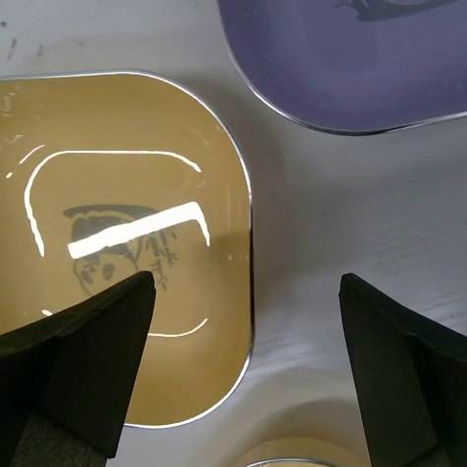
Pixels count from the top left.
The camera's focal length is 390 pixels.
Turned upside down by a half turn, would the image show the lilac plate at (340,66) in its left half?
Yes.
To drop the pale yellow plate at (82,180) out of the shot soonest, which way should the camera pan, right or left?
Right.
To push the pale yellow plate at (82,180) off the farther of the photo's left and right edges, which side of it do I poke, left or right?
Left.
